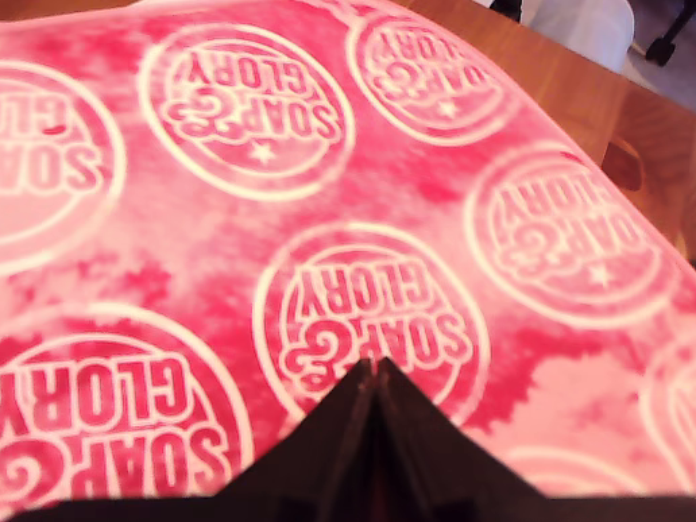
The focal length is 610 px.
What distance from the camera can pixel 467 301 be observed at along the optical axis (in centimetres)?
13.8

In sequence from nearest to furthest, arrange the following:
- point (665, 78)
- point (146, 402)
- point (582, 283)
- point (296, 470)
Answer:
point (296, 470), point (146, 402), point (582, 283), point (665, 78)

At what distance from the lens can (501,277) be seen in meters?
0.14

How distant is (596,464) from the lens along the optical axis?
0.12 meters

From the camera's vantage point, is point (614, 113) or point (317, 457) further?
point (614, 113)

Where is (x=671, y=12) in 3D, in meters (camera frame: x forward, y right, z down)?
(2.043, 1.092, -0.839)

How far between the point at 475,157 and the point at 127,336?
0.10 metres

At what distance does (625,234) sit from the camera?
0.514 feet

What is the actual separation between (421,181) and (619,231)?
0.173 feet

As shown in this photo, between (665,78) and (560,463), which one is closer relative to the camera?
(560,463)

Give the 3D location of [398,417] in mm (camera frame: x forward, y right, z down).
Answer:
(103, 8, 26)

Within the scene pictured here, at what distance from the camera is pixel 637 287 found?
14.7 cm

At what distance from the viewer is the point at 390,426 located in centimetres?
10.2

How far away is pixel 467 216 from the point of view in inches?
5.94

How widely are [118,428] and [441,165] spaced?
0.324 ft

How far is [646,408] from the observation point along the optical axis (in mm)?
128

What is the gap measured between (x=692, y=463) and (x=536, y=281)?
0.157 ft

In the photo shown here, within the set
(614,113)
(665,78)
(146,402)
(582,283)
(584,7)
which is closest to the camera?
(146,402)

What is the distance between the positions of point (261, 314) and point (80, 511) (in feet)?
0.22

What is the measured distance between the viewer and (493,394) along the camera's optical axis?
12.5 centimetres

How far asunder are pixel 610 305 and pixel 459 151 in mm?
54

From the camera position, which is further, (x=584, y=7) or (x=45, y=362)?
(x=584, y=7)

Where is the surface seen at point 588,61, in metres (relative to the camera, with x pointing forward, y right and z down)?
(0.379, 0.151, -0.125)
